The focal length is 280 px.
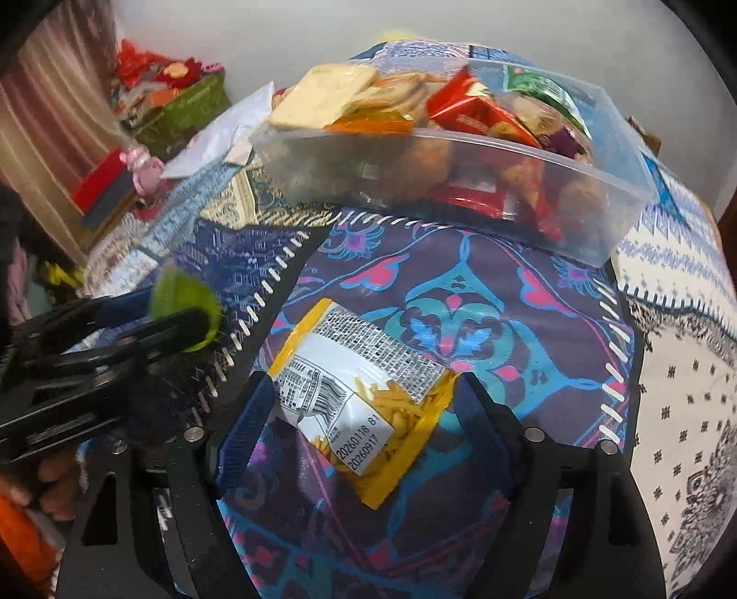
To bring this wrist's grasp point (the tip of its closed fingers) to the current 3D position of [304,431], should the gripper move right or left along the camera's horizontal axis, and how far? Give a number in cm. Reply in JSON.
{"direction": "left", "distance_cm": 2.4}

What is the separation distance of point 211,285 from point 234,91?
167.7 centimetres

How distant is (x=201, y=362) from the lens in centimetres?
14.9

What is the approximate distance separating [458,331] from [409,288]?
0.04 meters

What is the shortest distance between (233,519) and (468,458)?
108mm

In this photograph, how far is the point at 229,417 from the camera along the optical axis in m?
0.08

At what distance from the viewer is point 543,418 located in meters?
0.10

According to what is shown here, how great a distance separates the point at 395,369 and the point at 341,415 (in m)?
0.03

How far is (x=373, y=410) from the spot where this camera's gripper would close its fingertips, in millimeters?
30

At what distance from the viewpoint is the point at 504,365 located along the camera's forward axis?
11.3cm

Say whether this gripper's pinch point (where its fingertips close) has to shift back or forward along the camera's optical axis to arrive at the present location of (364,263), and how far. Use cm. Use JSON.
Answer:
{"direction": "forward", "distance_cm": 3.5}

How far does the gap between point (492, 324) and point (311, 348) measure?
0.273 feet

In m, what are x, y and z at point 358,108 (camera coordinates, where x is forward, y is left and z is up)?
(0.131, 0.001, 0.109)

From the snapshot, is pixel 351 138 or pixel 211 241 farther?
pixel 211 241

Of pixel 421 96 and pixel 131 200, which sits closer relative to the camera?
pixel 421 96

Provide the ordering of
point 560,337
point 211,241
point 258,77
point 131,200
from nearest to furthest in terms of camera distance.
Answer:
point 560,337
point 211,241
point 131,200
point 258,77

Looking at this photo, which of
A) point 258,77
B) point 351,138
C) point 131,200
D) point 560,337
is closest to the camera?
point 560,337

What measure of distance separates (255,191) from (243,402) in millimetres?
245

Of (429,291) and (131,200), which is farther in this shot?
(131,200)

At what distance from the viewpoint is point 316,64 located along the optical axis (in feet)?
3.27

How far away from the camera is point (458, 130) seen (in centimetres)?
12.4

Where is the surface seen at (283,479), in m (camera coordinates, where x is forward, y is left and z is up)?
(0.104, 0.033, -0.076)

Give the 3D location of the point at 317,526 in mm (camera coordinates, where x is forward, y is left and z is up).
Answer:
(90, 18, -91)

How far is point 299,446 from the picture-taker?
0.367 ft

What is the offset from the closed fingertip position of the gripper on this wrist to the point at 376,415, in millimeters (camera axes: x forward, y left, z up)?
(-30, -5, -4)

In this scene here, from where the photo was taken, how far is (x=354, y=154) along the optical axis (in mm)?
151

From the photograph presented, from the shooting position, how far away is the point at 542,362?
4.24 inches
